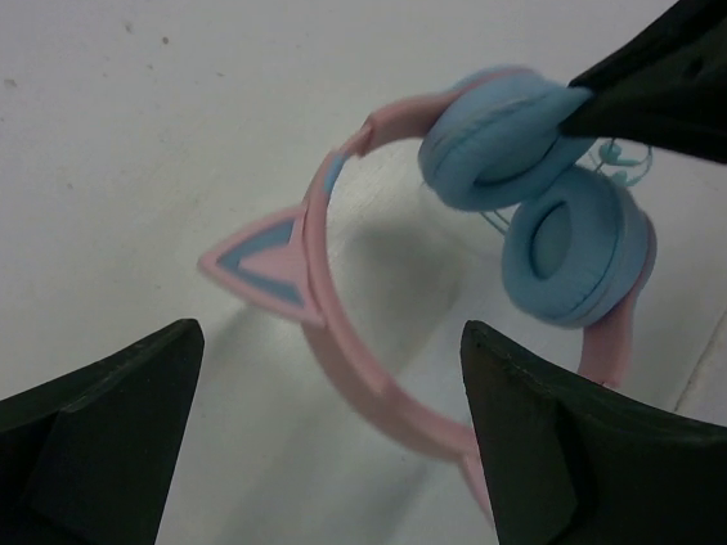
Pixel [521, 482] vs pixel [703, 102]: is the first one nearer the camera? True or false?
True.

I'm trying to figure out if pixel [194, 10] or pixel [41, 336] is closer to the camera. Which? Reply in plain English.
Pixel [41, 336], it seems.

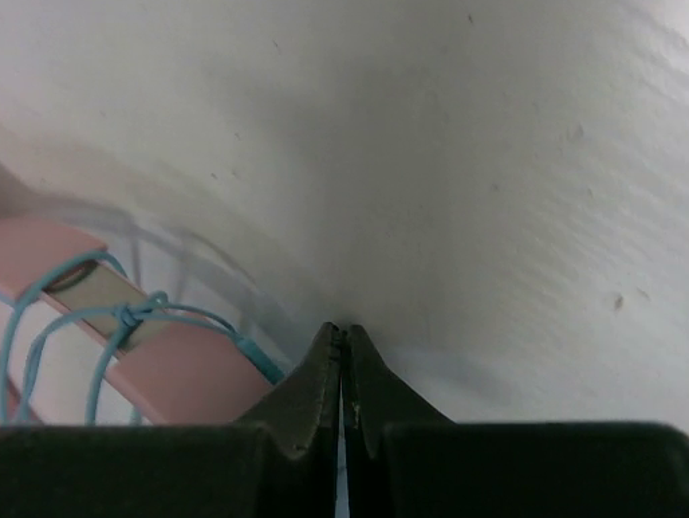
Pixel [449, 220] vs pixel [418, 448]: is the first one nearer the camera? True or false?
False.

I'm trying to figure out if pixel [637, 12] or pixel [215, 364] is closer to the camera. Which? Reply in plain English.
Pixel [637, 12], it seems.

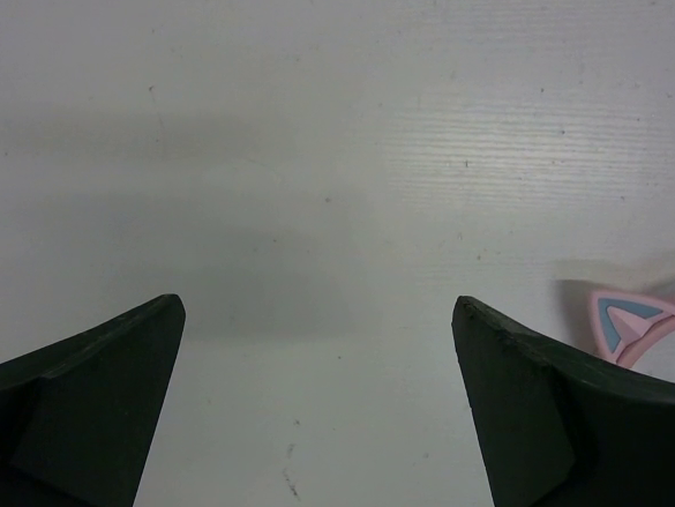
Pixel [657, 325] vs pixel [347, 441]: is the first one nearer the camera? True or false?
True.

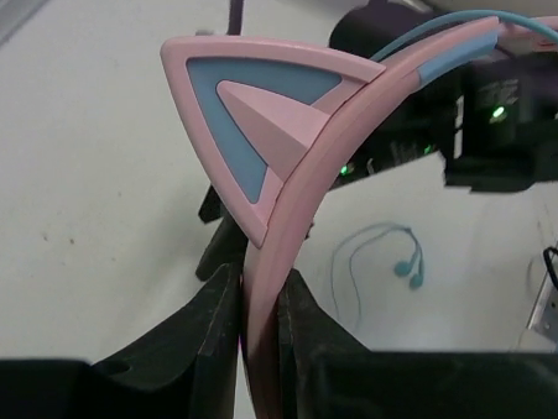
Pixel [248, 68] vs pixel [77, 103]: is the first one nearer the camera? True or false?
True.

